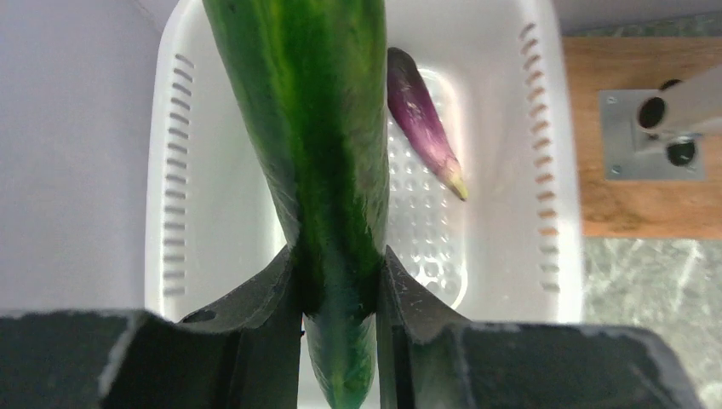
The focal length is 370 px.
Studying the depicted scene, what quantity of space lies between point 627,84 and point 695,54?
8.1 centimetres

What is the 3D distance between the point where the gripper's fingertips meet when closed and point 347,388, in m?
0.059

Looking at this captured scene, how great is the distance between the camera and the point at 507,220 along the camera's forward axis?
305mm

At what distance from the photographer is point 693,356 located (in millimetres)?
365

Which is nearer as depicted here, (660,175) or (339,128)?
(339,128)

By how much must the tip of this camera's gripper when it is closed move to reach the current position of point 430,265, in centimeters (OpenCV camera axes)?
(7.8, 4.2, 22.5)

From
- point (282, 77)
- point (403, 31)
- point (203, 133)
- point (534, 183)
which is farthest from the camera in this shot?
point (403, 31)

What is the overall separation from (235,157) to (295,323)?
0.286 metres

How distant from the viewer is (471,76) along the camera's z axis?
362 mm

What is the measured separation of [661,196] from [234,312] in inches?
17.89

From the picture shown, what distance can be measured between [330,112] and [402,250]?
1.053 feet

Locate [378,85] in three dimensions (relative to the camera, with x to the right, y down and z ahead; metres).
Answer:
(0.004, -0.023, 0.071)

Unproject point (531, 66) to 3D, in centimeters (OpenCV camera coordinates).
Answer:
(12.0, -9.8, 25.4)

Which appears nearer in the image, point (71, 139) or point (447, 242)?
point (71, 139)

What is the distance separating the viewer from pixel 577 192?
23.1 centimetres

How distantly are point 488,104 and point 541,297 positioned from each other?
182 mm

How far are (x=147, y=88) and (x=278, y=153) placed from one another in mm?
305

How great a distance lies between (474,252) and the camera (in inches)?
14.42

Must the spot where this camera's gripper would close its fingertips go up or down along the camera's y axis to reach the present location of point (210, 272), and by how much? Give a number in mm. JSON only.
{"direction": "down", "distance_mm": 36}

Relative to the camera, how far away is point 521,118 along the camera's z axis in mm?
272

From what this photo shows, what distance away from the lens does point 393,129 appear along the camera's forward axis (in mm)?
396

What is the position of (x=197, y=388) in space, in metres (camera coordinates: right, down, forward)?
(-0.021, 0.024, 0.047)

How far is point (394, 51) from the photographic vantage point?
1.238 ft

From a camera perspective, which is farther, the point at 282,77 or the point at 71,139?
the point at 71,139

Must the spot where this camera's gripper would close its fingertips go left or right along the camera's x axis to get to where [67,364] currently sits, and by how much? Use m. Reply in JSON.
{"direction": "left", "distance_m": 0.019}

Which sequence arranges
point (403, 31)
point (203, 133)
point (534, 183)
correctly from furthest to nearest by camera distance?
point (403, 31)
point (203, 133)
point (534, 183)

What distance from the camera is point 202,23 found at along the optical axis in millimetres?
290
